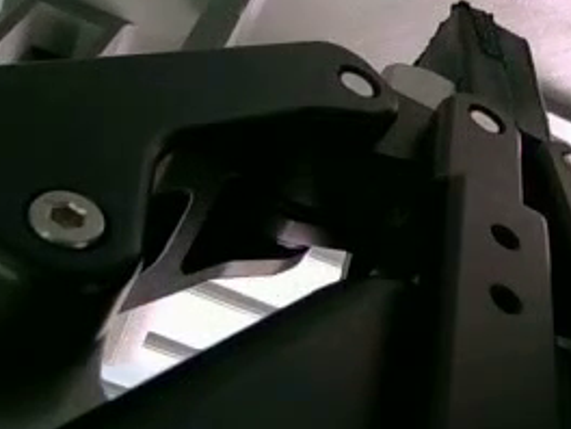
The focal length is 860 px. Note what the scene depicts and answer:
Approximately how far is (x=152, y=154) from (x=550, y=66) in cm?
20.6

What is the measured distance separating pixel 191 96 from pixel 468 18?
76 mm

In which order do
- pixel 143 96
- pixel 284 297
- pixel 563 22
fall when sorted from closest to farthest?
1. pixel 143 96
2. pixel 563 22
3. pixel 284 297

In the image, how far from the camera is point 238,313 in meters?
0.373

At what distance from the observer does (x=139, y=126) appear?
0.093 metres

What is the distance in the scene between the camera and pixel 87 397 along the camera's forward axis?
0.266ft

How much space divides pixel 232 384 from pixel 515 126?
0.068 metres

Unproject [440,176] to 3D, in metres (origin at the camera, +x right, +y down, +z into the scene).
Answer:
(0.019, -0.005, 0.105)

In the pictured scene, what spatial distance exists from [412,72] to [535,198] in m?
0.030

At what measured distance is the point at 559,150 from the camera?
0.418 feet

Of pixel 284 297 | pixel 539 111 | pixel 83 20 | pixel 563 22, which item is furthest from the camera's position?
pixel 284 297

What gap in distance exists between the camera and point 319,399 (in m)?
0.077

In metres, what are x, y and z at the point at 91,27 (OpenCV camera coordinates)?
(-0.061, -0.060, 0.280)

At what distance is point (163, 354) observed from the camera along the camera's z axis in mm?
393

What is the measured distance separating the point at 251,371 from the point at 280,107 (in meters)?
0.039

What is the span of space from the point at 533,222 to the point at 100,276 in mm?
52

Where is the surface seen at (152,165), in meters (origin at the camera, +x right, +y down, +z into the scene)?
(-0.013, -0.005, 0.090)

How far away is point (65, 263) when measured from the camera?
3.00 inches

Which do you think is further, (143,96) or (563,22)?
(563,22)

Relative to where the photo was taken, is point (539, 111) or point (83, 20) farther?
point (83, 20)

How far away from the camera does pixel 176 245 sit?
10.7cm

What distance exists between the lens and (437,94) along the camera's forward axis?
134 millimetres

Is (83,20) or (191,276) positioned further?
(83,20)
